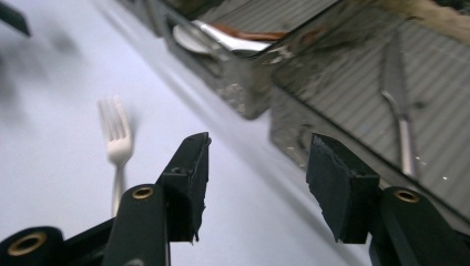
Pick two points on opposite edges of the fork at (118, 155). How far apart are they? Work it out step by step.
Actual size: about 2.2 cm
Edge pixels: (108, 157), (131, 154)
Size in pixels = sqrt((131 - 108)^2 + (157 - 154)^2) = 23 px
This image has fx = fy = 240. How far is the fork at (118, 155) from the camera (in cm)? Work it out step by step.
Distance = focal length * actual size / size in pixels = 240 * 2.2 / 23 = 23.0 cm
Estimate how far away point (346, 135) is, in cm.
12.5
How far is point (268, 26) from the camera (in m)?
0.30
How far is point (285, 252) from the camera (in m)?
0.17
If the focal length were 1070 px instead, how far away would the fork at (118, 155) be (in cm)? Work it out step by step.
Distance = focal length * actual size / size in pixels = 1070 * 2.2 / 23 = 102.3 cm
